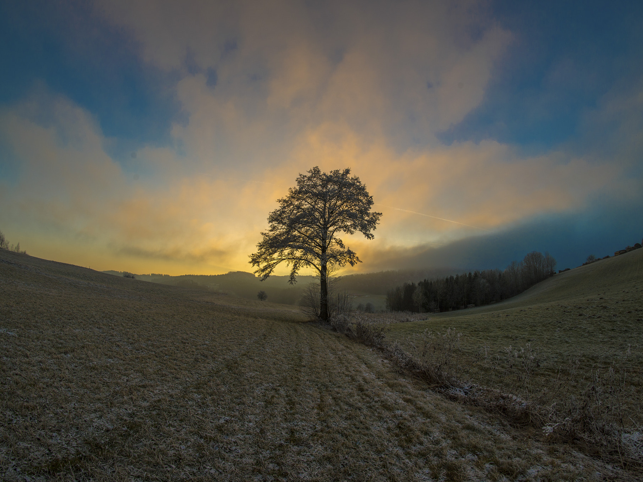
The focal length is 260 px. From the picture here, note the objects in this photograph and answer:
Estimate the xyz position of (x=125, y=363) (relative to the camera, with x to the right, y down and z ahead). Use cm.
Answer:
(-532, 333, 712)

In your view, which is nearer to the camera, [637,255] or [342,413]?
[342,413]

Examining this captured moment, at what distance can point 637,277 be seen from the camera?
1416 inches

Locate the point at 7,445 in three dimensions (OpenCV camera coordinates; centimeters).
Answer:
(-424, 276, 357)

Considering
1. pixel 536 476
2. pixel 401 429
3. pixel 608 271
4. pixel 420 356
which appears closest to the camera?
pixel 536 476

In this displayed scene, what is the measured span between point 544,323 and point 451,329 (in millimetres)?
7510

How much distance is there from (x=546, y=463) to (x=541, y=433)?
45.2 inches

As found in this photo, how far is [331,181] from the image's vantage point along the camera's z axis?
65.1ft

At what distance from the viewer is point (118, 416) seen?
468 centimetres

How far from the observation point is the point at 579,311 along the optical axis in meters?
21.2

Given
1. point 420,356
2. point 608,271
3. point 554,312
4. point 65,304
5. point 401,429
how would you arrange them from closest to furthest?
point 401,429 < point 420,356 < point 65,304 < point 554,312 < point 608,271

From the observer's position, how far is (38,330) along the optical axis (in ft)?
27.7

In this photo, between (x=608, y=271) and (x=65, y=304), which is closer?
(x=65, y=304)

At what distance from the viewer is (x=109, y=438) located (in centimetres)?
406

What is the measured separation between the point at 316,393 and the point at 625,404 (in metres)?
8.67

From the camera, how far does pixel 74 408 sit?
473 cm

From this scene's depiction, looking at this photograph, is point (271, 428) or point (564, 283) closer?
point (271, 428)

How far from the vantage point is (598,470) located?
386 cm

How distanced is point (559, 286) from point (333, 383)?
204 ft

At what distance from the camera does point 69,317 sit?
34.6 ft

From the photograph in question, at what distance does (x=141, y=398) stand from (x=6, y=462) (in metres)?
2.20

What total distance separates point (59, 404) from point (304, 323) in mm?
15840

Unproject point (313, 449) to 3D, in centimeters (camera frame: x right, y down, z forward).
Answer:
(-13, 346, 427)
